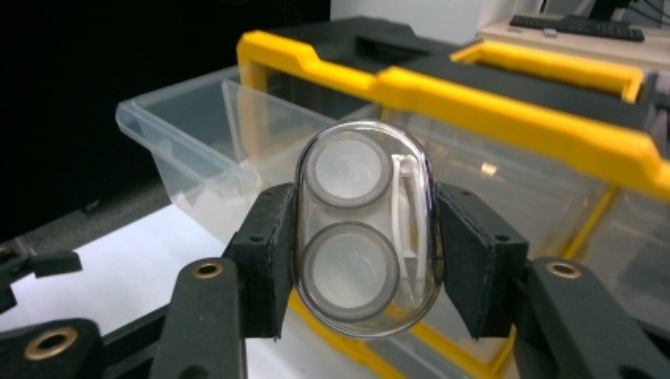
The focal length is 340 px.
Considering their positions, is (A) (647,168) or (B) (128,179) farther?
(B) (128,179)

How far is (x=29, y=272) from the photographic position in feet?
1.133

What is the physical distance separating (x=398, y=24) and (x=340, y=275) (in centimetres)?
29.1

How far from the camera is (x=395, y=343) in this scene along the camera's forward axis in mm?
326

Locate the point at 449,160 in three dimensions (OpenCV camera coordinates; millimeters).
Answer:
(67, -17, 200)

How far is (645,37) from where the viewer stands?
120.3 cm

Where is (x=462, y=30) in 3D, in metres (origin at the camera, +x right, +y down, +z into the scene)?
(0.457, -0.567, 1.221)

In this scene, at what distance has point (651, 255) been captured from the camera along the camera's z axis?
0.511 ft

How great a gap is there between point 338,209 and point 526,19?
1.575 meters

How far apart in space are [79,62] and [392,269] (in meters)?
1.384

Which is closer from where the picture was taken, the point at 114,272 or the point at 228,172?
the point at 228,172

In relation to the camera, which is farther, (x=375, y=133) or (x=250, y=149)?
(x=250, y=149)

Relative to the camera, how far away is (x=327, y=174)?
108 millimetres

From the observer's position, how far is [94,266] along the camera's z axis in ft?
1.534

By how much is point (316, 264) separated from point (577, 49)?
4.374ft

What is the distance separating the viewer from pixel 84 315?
407 mm

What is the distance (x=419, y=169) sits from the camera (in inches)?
4.09

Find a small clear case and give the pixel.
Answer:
(364, 229)
